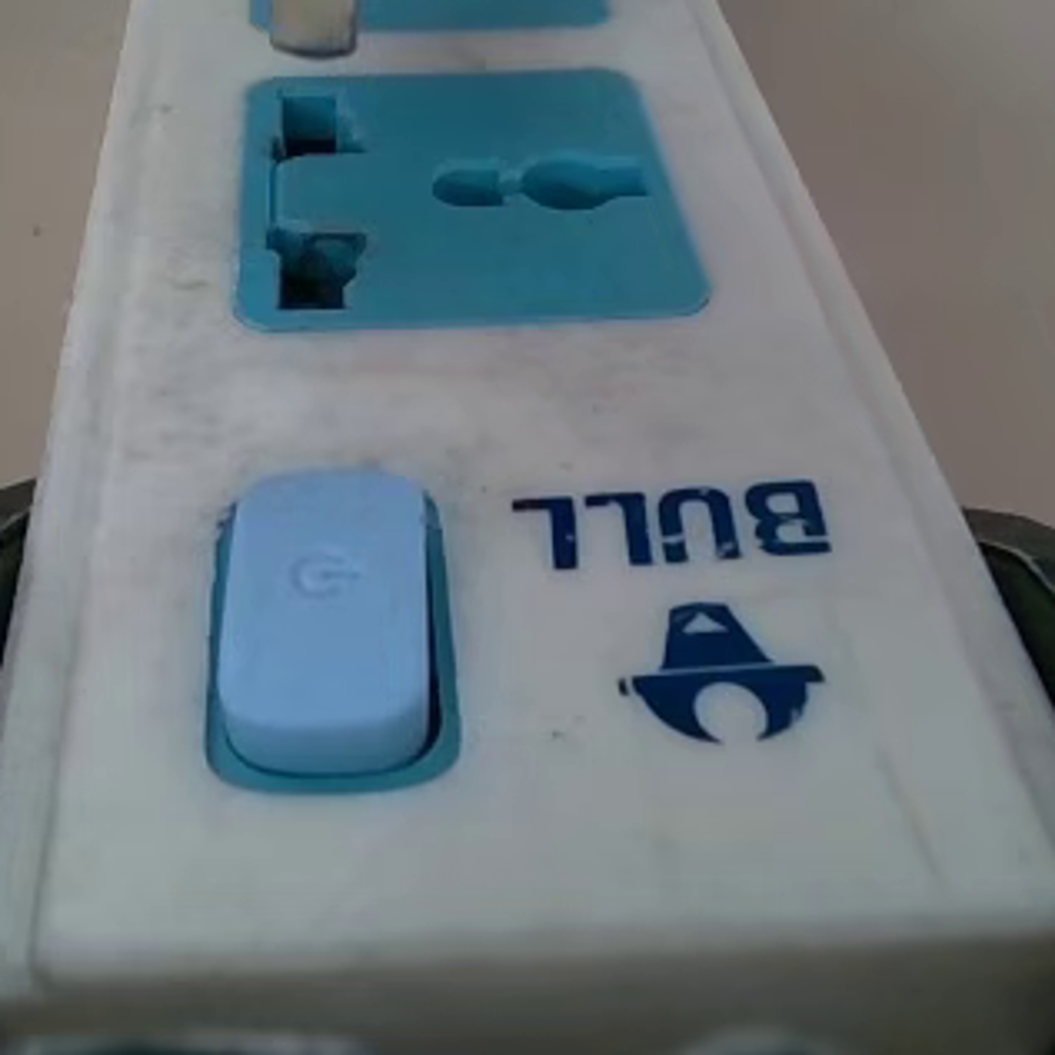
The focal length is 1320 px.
### To keep the power strip from colliding with the blue switch, which sideways direction in the image should it not be moved, left or right?
A. left
B. right
A. left

### If the blue switch and the power strip traded places, would the power strip then be on the left or right of the blue switch in the photo?
A. left
B. right
A. left

